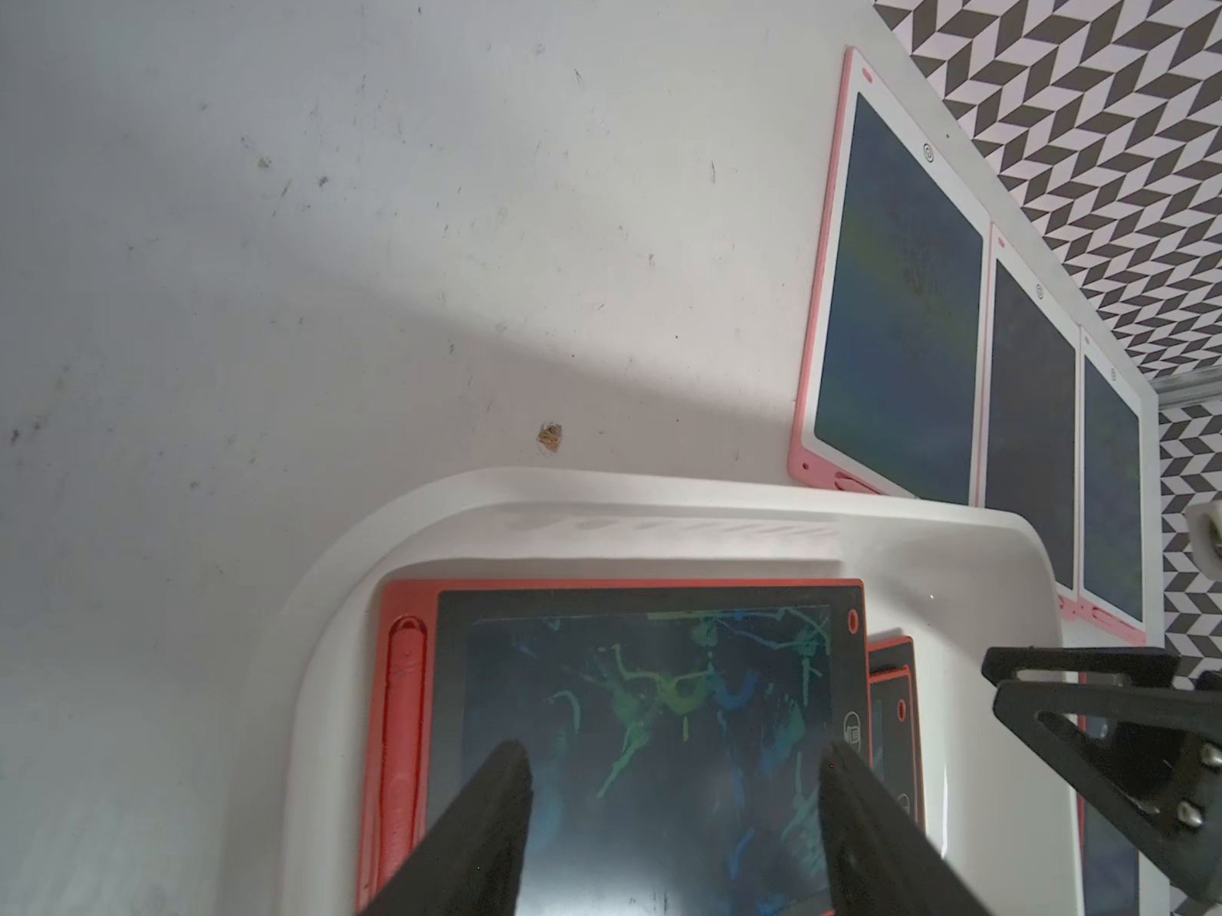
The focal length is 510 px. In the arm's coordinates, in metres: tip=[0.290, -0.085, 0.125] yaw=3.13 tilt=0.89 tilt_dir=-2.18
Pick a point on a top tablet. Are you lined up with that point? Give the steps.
Top tablet: pixel (636, 714)
Going straight down, the gripper lands at: (489, 704)
Offset right in the image ≈ 0.055 m
Offset up in the image ≈ -0.008 m
Image right, in the arm's axes = (cos(yaw), sin(yaw)) = (cos(3.13), sin(3.13)) = (-1.000, 0.012)
Image up, in the arm's axes = (-sin(yaw), cos(yaw)) = (-0.012, -1.000)
Move = offset right * image right + offset up * image up = 0.055 * (-1.000, 0.012) + (-0.008) * (-0.012, -1.000) = (-0.055, 0.009) m
Goal = tip + move = (0.290, -0.085) + (-0.055, 0.009) = (0.235, -0.076) m
Length of the move = sqrt((-0.055)^2 + 0.009^2) = 0.056 m
Lined up (within 0.02 m)? 0.056 >= 0.02, so no
